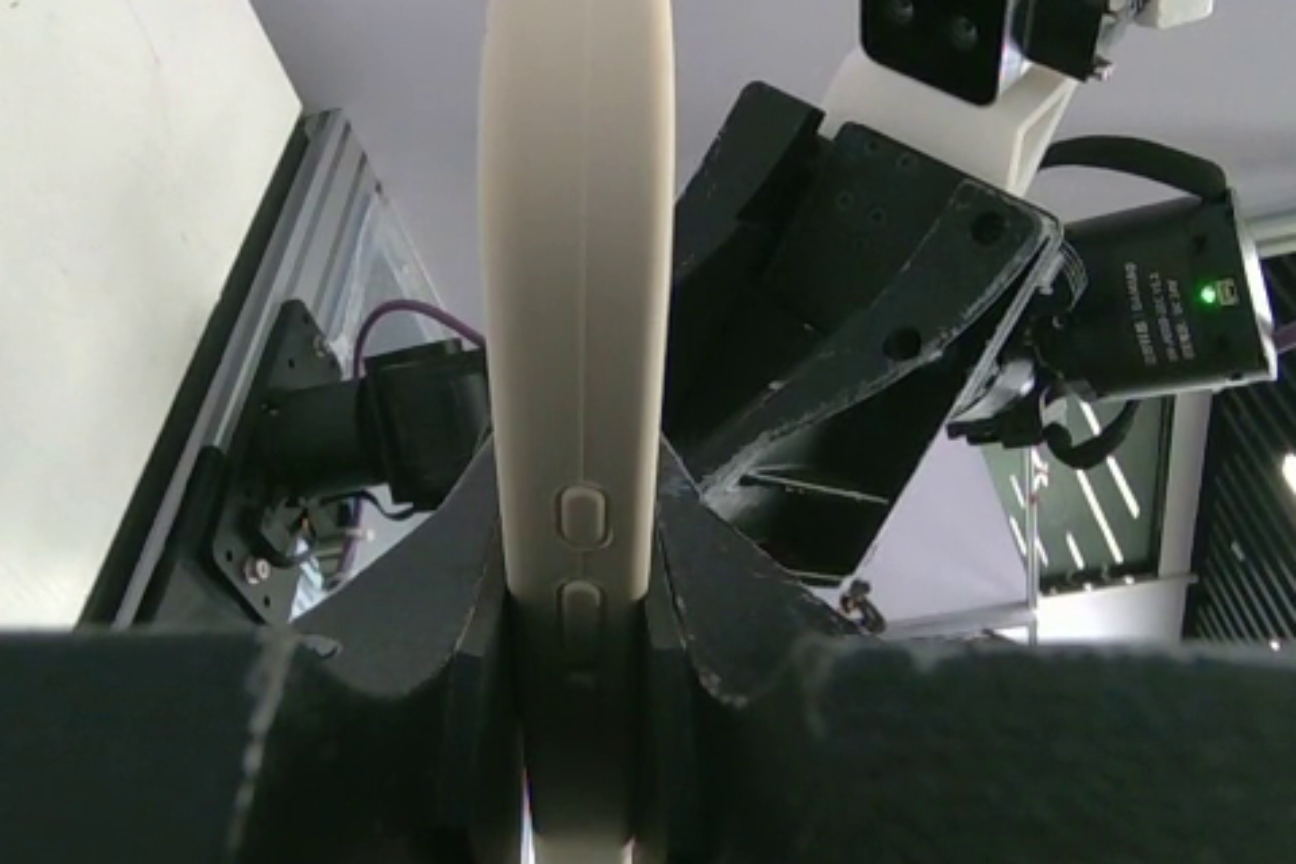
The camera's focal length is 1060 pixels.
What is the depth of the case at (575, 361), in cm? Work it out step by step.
True span ≈ 1.2 cm
Edge pixels: (490, 361), (662, 361)
Span in pixels = 662 - 490 = 172 px
Distance = focal length * true span / span in pixels = 1060 * 1.2 / 172 = 7.4 cm
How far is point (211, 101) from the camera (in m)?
0.619
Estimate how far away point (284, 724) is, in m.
0.039
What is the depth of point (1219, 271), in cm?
28.5
